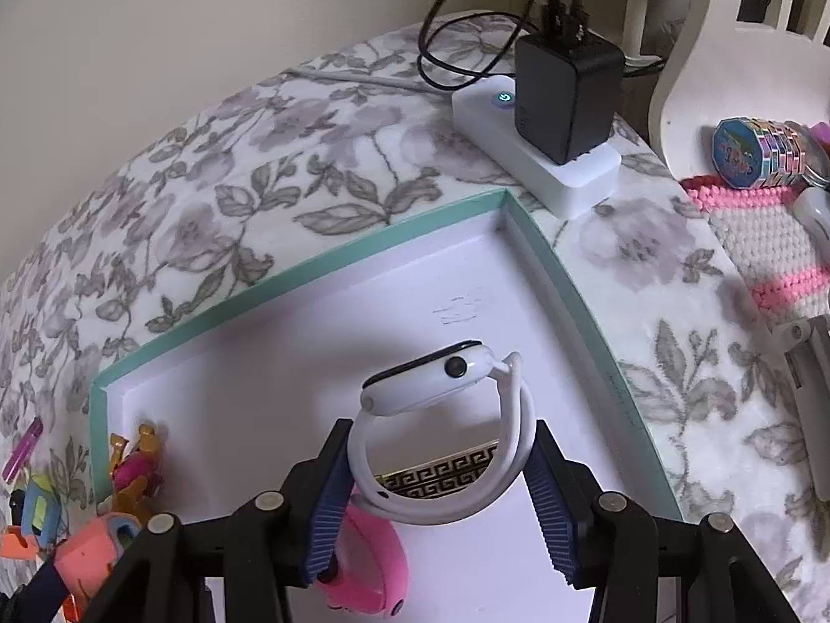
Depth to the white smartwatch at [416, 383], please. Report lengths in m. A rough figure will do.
roughly 0.10 meters
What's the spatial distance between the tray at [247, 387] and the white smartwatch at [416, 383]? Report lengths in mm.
roughly 137 millimeters
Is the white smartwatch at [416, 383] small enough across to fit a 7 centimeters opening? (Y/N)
Y
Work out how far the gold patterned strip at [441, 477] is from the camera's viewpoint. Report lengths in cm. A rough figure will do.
roughly 14 centimeters
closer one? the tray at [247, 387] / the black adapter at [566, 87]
the black adapter
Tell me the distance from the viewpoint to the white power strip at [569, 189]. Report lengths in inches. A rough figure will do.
roughly 7 inches
